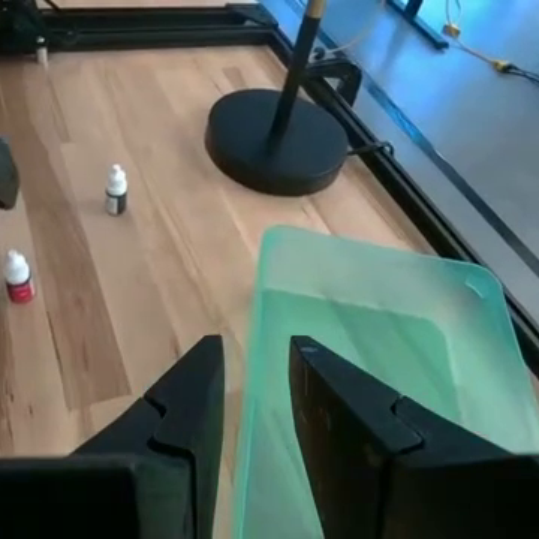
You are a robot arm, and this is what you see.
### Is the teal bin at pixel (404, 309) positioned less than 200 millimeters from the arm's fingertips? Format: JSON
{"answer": false}

